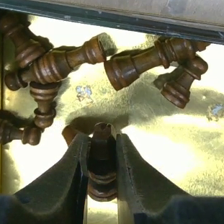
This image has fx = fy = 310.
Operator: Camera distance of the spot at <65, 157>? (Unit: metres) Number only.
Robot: 0.110
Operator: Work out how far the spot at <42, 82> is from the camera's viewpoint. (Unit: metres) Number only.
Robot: 0.167
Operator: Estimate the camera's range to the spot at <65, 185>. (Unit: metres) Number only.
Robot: 0.085
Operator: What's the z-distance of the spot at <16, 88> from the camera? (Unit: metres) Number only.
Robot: 0.174
